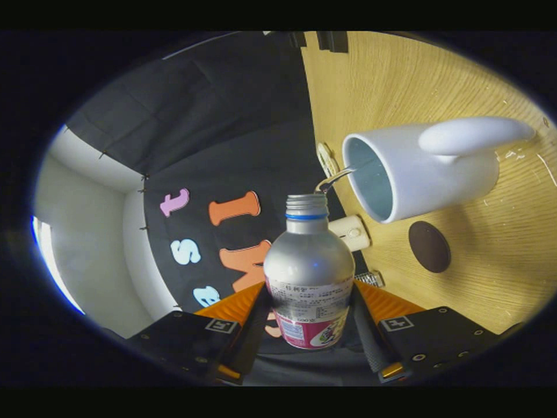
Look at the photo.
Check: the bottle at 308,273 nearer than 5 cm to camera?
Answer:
No
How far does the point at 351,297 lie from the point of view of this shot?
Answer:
11.4 cm
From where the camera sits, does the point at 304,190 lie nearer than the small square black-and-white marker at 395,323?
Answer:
No
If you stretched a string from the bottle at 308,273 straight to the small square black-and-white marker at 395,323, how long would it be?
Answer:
5.6 cm
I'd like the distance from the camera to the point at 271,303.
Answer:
12.5 cm
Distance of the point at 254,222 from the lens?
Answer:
78.4 cm
